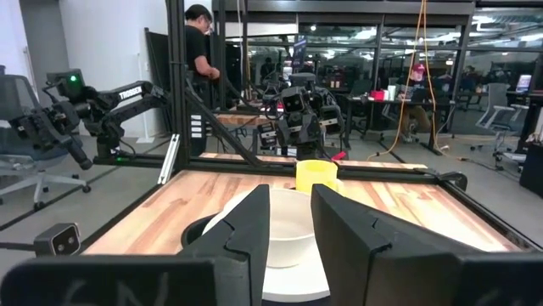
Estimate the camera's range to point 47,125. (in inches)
25 inches
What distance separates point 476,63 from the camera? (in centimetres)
404 centimetres
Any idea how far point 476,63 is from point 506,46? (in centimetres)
45 centimetres
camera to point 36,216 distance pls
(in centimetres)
211 centimetres
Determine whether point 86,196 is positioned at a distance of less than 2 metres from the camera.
No
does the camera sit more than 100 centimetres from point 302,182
No
